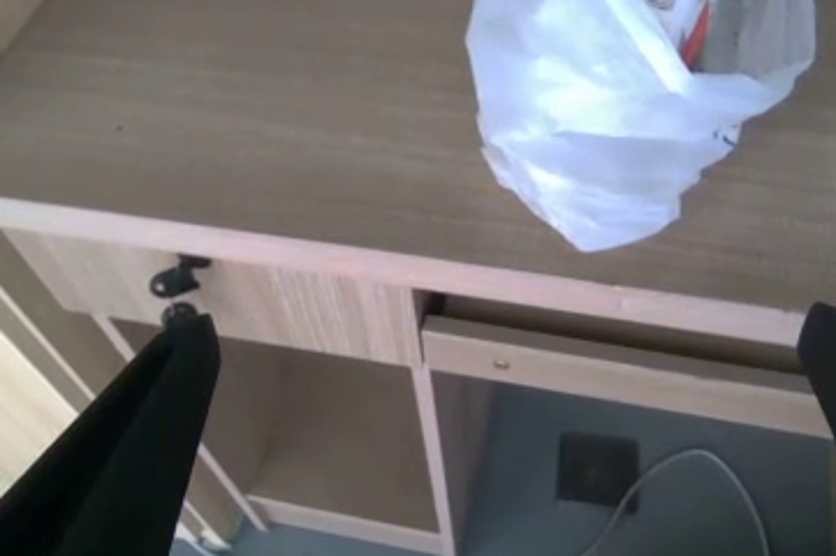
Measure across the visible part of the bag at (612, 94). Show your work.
Real span ~ 15.1 cm
Edge pixels: (475, 94), (786, 94)
Span in the image = 786 - 475 = 311 px
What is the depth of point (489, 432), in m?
1.14
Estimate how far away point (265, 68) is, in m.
0.49
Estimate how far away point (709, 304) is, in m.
0.39
